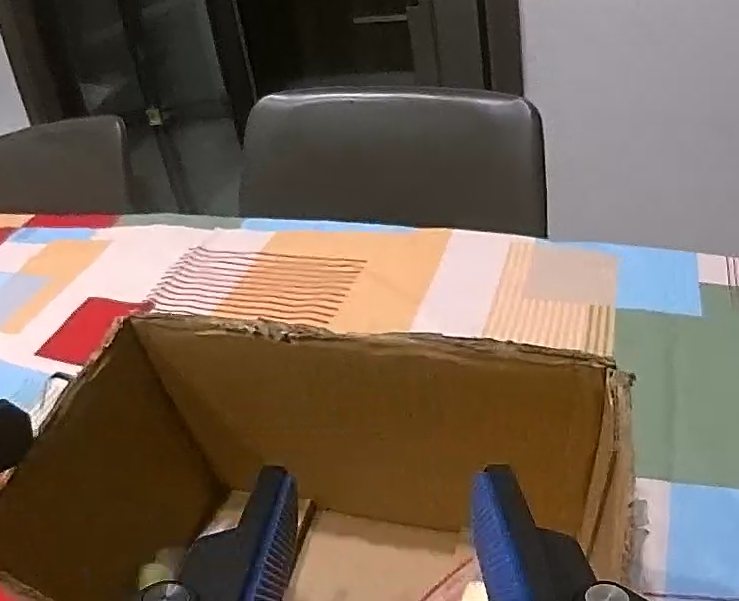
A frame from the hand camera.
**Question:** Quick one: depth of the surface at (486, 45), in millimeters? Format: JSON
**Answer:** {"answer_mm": 1224}

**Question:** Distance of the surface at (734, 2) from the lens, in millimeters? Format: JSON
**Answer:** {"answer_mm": 950}

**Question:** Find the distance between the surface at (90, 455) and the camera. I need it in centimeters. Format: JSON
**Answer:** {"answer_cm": 26.5}

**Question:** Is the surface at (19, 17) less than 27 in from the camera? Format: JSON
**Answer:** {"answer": false}

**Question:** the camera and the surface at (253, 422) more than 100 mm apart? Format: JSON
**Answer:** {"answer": true}

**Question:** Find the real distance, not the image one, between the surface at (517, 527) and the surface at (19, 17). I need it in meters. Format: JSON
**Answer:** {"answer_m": 2.111}

